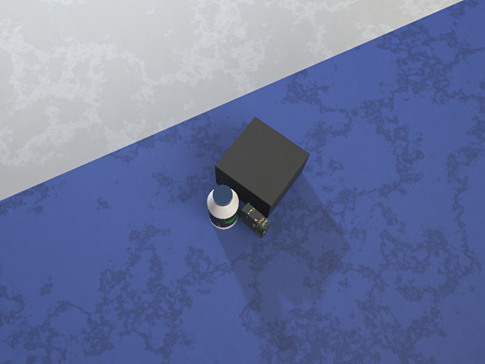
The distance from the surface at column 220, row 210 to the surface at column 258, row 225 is 73 mm.
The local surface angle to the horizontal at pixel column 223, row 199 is 1 deg.
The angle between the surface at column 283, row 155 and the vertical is 90 deg.
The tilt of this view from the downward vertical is 18 deg.
